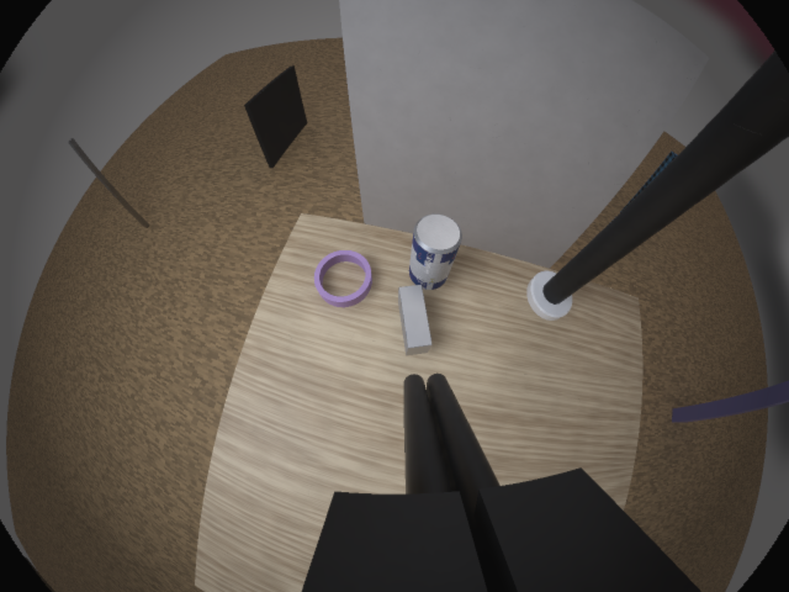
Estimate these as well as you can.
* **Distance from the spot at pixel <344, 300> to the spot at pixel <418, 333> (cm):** 13 cm
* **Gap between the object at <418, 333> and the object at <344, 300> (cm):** 5 cm
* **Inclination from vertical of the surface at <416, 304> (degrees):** 90°
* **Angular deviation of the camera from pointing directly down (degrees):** 23°
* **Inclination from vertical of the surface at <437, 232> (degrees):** 90°
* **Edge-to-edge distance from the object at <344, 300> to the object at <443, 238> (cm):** 6 cm
